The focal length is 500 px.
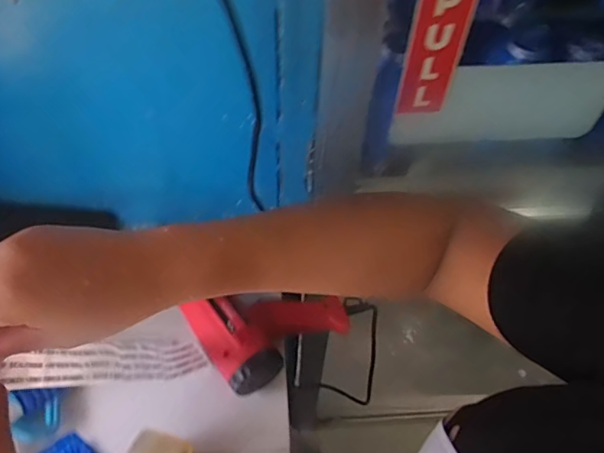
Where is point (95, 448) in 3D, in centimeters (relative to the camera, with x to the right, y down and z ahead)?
(-24.5, 26.4, 57.6)

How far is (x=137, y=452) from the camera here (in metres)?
0.49

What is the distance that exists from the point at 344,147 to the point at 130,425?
42.2cm

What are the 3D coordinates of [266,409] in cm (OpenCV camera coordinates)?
(-4.4, 22.4, 60.8)

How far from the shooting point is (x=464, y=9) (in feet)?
1.49

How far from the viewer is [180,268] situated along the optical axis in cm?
30.2

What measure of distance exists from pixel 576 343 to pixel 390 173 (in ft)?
1.76

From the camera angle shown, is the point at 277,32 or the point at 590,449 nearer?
the point at 277,32

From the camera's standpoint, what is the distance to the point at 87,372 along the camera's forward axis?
1.332ft

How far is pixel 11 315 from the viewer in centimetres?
24.9

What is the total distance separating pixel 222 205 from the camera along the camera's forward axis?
2.299ft

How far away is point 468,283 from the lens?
34.3cm

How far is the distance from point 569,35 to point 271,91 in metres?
1.26

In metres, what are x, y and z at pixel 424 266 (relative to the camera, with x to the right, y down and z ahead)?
(0.086, 0.028, 0.358)

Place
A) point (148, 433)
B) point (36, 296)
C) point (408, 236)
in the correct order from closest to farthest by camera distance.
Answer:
point (36, 296)
point (408, 236)
point (148, 433)

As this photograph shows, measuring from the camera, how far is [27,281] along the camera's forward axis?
25.1cm

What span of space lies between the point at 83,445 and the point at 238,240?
0.40 metres

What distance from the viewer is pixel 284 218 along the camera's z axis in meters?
0.34

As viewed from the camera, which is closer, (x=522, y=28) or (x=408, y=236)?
(x=408, y=236)

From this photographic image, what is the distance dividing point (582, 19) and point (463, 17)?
1.22 m

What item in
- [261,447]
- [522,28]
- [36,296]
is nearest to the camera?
[36,296]

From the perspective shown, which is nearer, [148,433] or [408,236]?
[408,236]

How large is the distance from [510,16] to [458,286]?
1.31 m
